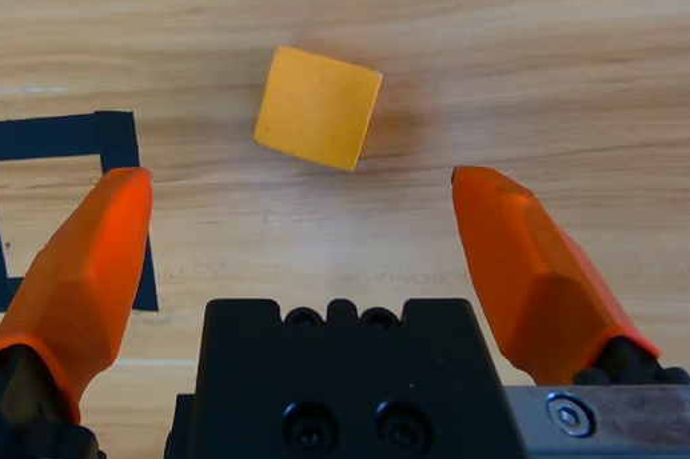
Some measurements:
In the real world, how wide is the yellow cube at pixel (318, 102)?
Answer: A grasp on the yellow cube at pixel (318, 102) requires a jaw opening of about 3.9 cm.
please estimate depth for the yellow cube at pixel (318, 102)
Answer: As far as I can tell, the yellow cube at pixel (318, 102) is 19.3 cm from the camera.
